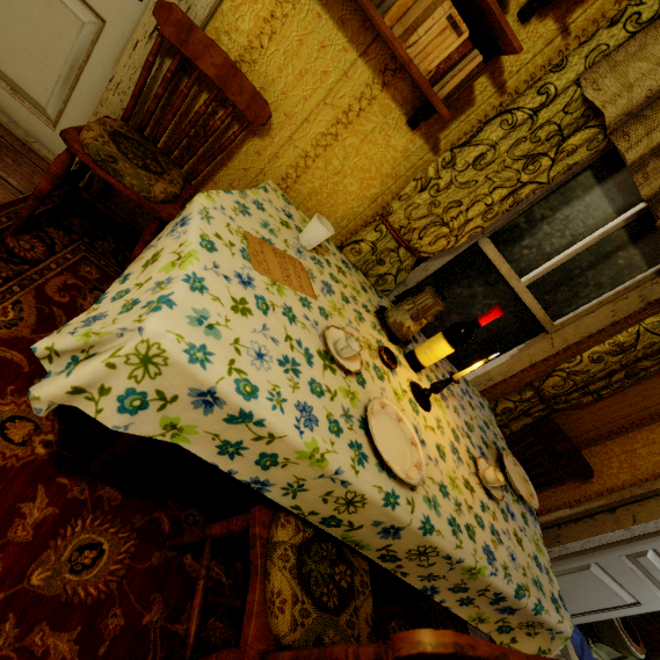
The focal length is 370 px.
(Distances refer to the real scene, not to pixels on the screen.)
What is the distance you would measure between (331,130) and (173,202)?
83 centimetres

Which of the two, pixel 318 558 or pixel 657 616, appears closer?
pixel 318 558

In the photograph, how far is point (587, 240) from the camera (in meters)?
2.07

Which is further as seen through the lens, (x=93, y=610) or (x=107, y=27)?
(x=107, y=27)

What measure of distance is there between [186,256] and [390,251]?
4.07 feet

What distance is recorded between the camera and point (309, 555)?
42.6 inches

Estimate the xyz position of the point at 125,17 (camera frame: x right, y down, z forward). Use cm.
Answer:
(-92, -141, 164)

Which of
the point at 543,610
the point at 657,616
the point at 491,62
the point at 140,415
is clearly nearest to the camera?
the point at 140,415

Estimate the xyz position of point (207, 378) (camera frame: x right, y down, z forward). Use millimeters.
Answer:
(-283, 112, 841)

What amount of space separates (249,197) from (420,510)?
51.5 inches

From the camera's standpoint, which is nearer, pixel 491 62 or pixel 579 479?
pixel 491 62

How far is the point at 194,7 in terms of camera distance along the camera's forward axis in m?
1.53

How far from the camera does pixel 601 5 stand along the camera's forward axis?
150 centimetres

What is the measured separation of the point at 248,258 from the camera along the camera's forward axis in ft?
4.05

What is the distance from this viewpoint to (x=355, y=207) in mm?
2007

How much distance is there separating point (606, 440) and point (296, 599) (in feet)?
9.48

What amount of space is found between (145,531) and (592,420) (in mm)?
2955

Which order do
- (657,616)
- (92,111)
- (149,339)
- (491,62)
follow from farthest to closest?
(657,616), (92,111), (491,62), (149,339)

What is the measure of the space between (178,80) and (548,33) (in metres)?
1.62

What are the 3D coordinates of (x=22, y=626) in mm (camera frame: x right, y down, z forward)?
(-839, 809, 982)

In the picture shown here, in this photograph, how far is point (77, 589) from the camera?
1107mm

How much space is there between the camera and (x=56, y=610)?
1049 millimetres

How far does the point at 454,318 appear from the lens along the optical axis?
7.99 feet
